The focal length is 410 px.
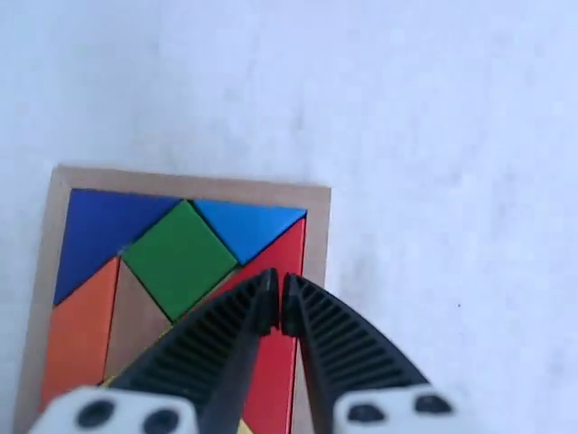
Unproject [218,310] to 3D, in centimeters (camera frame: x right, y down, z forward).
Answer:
(-2.1, 2.4, 10.6)

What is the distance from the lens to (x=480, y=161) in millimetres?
174

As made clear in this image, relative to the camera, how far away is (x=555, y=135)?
0.572 ft

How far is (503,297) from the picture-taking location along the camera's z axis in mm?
167

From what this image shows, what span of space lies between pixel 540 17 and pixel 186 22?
15.8cm

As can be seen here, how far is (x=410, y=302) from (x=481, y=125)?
0.08 m

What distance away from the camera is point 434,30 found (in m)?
0.18

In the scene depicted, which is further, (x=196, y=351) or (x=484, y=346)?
(x=484, y=346)

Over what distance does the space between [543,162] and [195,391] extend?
0.543 ft

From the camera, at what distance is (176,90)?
0.18 metres

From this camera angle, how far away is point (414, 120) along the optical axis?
6.98 inches

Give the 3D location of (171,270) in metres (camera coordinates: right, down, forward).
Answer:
(-0.052, 0.022, 0.165)

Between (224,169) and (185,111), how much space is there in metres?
0.03

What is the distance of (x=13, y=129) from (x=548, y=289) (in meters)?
0.24

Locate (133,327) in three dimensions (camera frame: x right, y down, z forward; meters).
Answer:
(-0.066, 0.044, 0.163)

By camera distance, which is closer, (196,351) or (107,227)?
(196,351)

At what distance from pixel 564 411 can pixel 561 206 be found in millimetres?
83

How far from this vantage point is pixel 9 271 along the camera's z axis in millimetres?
176

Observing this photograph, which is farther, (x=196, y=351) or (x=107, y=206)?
(x=107, y=206)

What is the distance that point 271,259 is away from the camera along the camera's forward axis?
16.5cm

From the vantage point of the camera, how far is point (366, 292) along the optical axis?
17.0 cm
